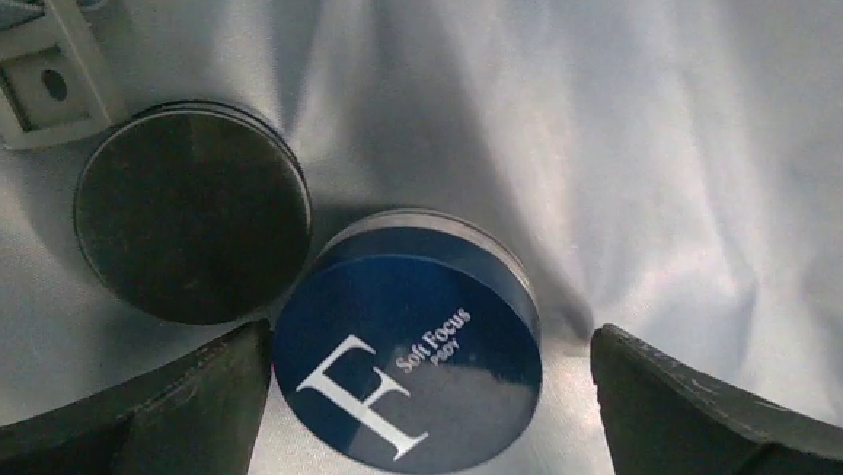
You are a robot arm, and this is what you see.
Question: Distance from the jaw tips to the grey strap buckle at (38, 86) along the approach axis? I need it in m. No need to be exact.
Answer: It's 0.02 m.

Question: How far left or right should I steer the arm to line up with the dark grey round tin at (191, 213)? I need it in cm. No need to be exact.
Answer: Roughly 5 cm to the left for the dark grey round tin at (191, 213).

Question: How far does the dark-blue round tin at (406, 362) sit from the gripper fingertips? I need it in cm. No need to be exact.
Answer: Approximately 3 cm.

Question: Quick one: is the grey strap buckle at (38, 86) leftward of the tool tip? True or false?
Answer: true

